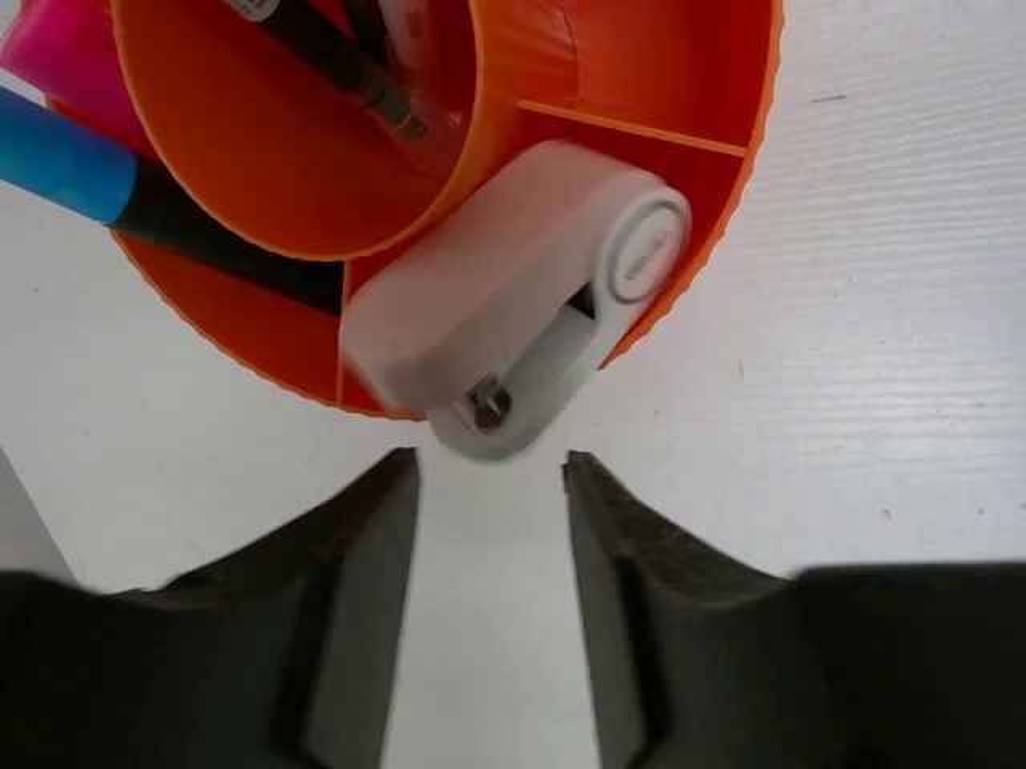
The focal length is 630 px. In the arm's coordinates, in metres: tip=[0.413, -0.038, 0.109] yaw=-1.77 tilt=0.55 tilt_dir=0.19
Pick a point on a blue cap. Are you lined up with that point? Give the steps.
Blue cap: at (55, 159)
Where the gripper would land: (556, 347)
Gap right in the picture ~ -0.078 m
Gap up in the picture ~ 0.069 m
Picture right, in the arm's axes = (cos(yaw), sin(yaw)) = (cos(-1.77), sin(-1.77)) = (-0.198, -0.980)
Picture up, in the arm's axes = (-sin(yaw), cos(yaw)) = (0.980, -0.198)
Move = gap right * picture right + gap up * picture up = -0.078 * (-0.198, -0.980) + 0.069 * (0.980, -0.198) = (0.083, 0.063) m
Goal = tip + move = (0.413, -0.038) + (0.083, 0.063) = (0.496, 0.025) m
Distance to move = sqrt(0.083**2 + 0.063**2) = 0.104 m
Lined up (within 0.02 m)? 0.104 >= 0.02, so no
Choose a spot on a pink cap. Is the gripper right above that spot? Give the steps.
Pink cap: at (58, 47)
Where the gripper would land: (556, 347)
Gap right in the picture ~ -0.077 m
Gap up in the picture ~ 0.089 m
Picture right, in the arm's axes = (cos(yaw), sin(yaw)) = (cos(-1.77), sin(-1.77)) = (-0.198, -0.980)
Picture up, in the arm's axes = (-sin(yaw), cos(yaw)) = (0.980, -0.198)
Move = gap right * picture right + gap up * picture up = -0.077 * (-0.198, -0.980) + 0.089 * (0.980, -0.198) = (0.102, 0.058) m
Goal = tip + move = (0.413, -0.038) + (0.102, 0.058) = (0.515, 0.020) m
Distance to move = sqrt(0.102**2 + 0.058**2) = 0.117 m
Lined up (within 0.02 m)? 0.117 >= 0.02, so no
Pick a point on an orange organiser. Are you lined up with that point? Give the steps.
Orange organiser: at (658, 84)
Where the gripper would land: (556, 347)
Gap right in the picture ~ 0.031 m
Gap up in the picture ~ 0.086 m
Picture right, in the arm's axes = (cos(yaw), sin(yaw)) = (cos(-1.77), sin(-1.77)) = (-0.198, -0.980)
Picture up, in the arm's axes = (-sin(yaw), cos(yaw)) = (0.980, -0.198)
Move = gap right * picture right + gap up * picture up = 0.031 * (-0.198, -0.980) + 0.086 * (0.980, -0.198) = (0.078, -0.047) m
Goal = tip + move = (0.413, -0.038) + (0.078, -0.047) = (0.491, -0.085) m
Distance to move = sqrt(0.078**2 + (-0.047)**2) = 0.091 m
Lined up (within 0.02 m)? 0.091 >= 0.02, so no
